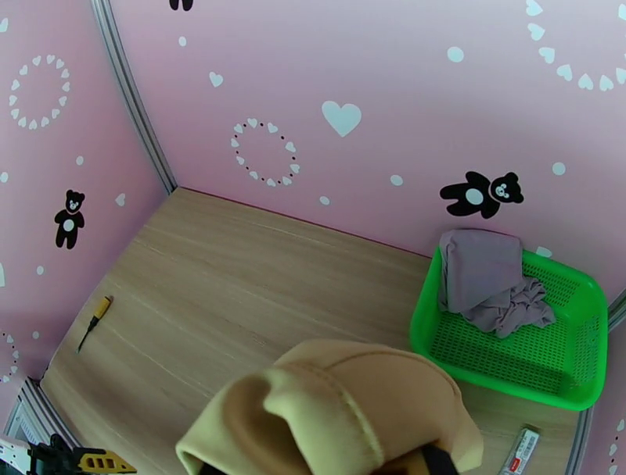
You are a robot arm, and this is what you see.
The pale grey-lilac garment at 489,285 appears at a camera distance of 50.8 cm.
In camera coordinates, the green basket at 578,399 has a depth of 35.2 cm.
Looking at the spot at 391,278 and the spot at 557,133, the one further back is the spot at 391,278.
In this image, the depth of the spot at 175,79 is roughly 58.1 cm.
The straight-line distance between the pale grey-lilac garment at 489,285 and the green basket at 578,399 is 27.0 cm.
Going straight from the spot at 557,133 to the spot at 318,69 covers 37.1 cm.
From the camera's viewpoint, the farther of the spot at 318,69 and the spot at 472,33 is the spot at 318,69.
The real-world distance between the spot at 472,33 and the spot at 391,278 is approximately 45.7 cm.
